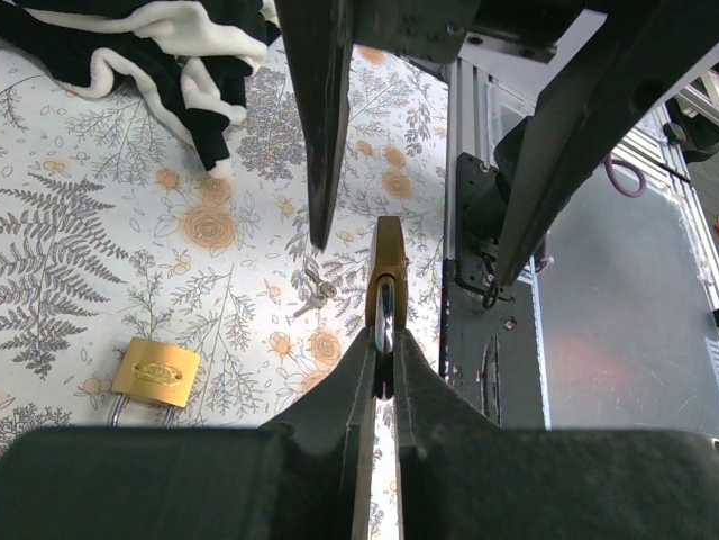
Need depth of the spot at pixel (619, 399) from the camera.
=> Its depth is about 54cm.
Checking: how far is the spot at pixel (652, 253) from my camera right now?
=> Estimated at 73cm.
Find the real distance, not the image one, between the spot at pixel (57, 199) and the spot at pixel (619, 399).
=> Estimated: 59cm.
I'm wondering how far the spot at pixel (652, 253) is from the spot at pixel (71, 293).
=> approx 76cm
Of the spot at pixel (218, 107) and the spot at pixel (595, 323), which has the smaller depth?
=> That's the spot at pixel (218, 107).
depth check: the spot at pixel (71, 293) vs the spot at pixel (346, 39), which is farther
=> It would be the spot at pixel (71, 293).
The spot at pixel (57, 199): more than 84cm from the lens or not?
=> no
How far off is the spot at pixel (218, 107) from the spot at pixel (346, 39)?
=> It comes to 34cm.
